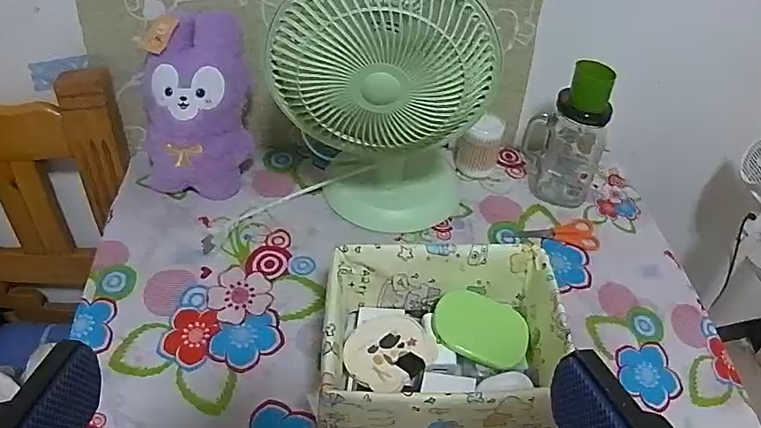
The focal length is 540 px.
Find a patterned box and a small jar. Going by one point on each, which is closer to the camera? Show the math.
Patterned box: pixel (441, 421), depth ≈ 37.2 cm
Small jar: pixel (481, 145), depth ≈ 67.1 cm
Compare the depths: 37.2 < 67.1
Closer: patterned box
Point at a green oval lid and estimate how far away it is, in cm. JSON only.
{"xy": [481, 327], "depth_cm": 45.5}
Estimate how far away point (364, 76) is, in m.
0.457
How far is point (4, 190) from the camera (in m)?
0.736
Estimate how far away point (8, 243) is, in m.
0.836
